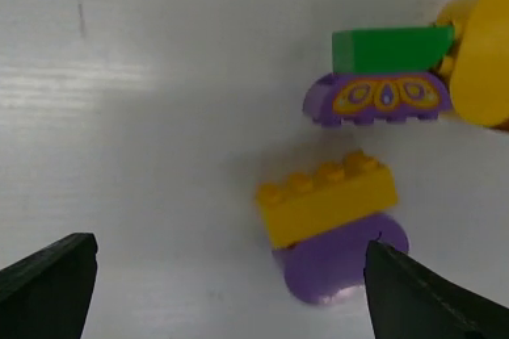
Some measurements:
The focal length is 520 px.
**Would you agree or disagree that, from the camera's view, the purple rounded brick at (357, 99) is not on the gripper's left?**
agree

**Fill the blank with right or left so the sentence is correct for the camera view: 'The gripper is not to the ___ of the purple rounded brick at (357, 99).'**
right

